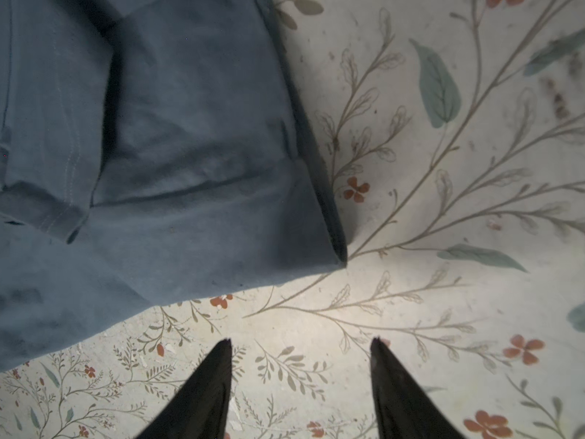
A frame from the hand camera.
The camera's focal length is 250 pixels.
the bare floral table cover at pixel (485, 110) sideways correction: right: 7.5 cm
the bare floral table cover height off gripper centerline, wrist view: up: 7.8 cm
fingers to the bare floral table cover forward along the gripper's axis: 4.3 cm
